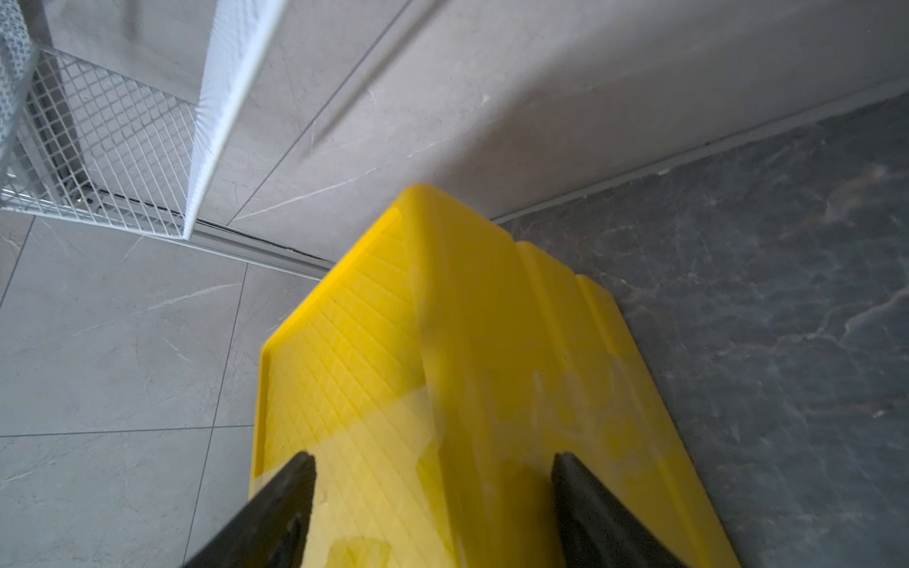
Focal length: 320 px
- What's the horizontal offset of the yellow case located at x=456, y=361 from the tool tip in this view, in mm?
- right: 5 mm
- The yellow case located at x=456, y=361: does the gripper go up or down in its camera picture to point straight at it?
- up
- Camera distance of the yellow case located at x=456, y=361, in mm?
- 96 mm
